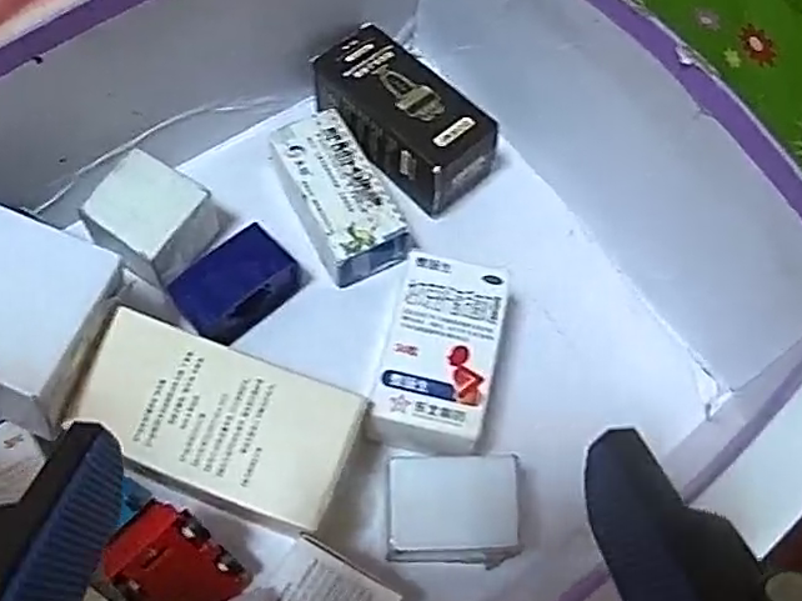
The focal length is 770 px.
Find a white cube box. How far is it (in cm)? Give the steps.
Location: (145, 209)
Opposite edges: (103, 177), (199, 255)
Size in pixels = sqrt((199 - 103)^2 + (255 - 177)^2) = 124 px
Real size: about 5.3 cm
Depth = focal length * real size / size in pixels = 770 * 5.3 / 124 = 32.9 cm
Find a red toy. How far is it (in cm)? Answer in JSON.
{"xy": [159, 564], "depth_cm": 23.1}
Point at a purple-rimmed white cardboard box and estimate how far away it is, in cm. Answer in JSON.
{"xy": [680, 270], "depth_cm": 29.8}
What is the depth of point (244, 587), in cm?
23.7
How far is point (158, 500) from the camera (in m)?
0.249
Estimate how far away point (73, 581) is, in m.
0.090
